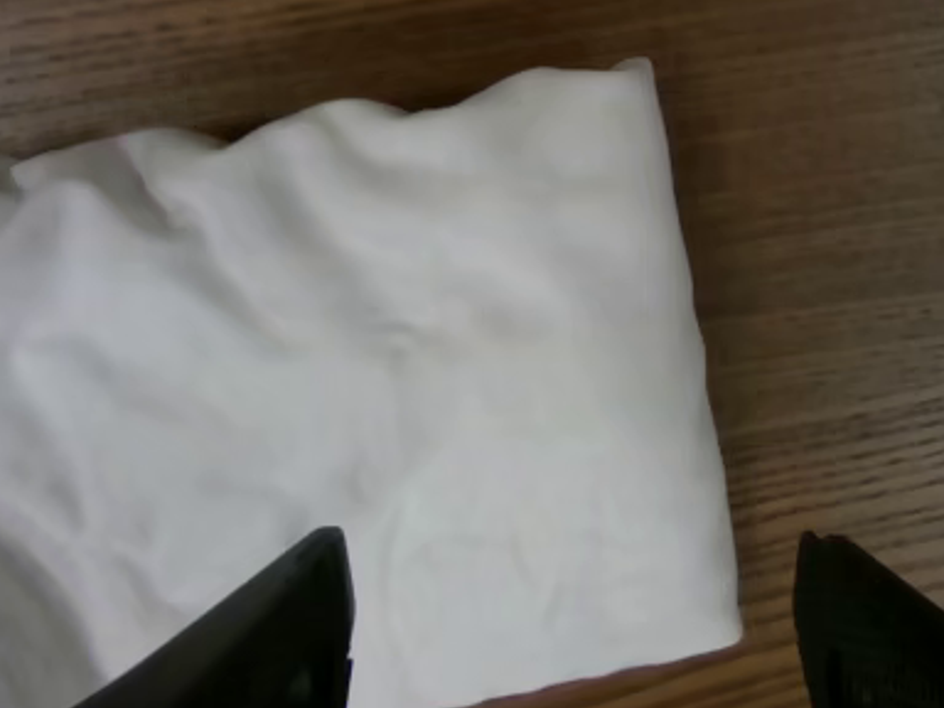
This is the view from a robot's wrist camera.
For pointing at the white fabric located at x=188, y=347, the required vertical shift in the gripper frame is down.
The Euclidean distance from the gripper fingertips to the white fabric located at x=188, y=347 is 5.1 in.
